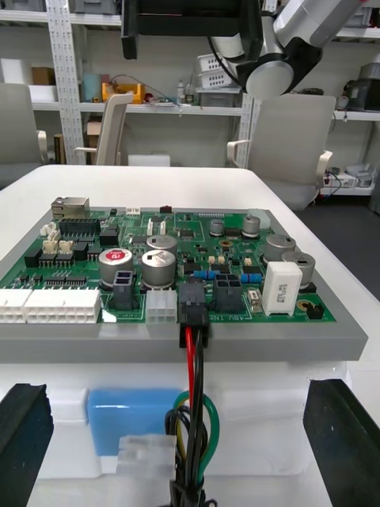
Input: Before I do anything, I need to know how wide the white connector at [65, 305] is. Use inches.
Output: Close to 0.6 inches.
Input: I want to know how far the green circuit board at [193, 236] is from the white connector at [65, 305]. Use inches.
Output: Best guess: 4.4 inches.
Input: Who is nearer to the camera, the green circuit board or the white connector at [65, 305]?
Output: The white connector is in front.
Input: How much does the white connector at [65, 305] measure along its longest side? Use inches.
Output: About 1.3 inches, I think.
